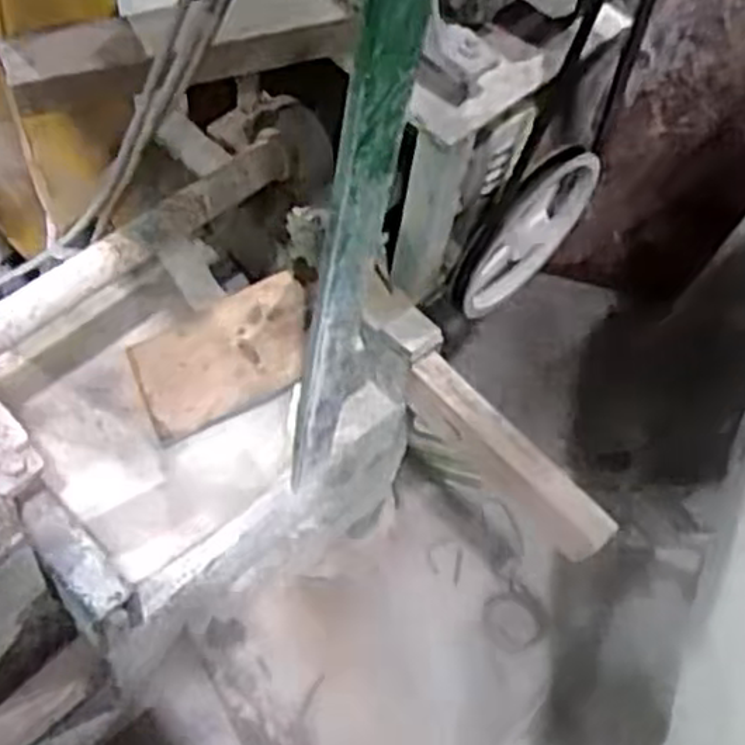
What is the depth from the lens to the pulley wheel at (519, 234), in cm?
101.8
